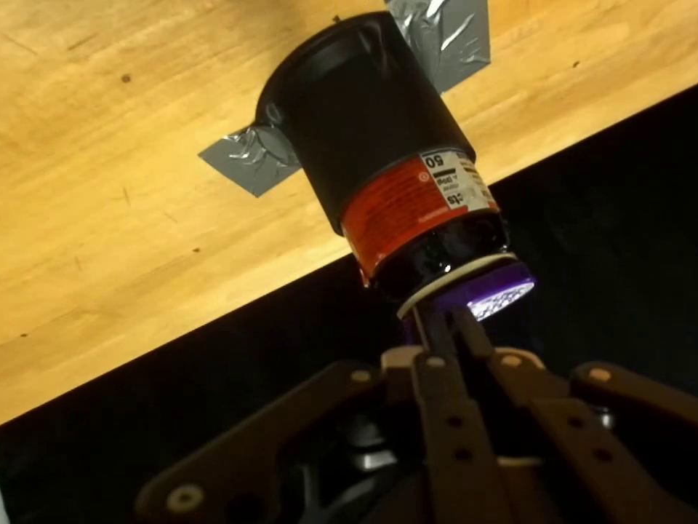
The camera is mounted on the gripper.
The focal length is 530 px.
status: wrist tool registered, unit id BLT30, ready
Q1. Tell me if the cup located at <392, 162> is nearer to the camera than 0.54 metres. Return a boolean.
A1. True

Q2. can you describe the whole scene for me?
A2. a light wooden surface fills the upper left, with a black cup-like holder fixed to it by shiny grey tape. a bottle with a red and white label and a purple cap sticks out of the holder past the wood's edge. dark gripper fingers reach up to the cap, and the area beyond the wood is nearly black.

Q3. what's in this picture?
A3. a gripper is up against the purple cap of a dark bottle with a red label, which sits in a black cup-like holder taped to a wooden surface.

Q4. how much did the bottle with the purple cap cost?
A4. can't tell from the photo

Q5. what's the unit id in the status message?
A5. BLT30

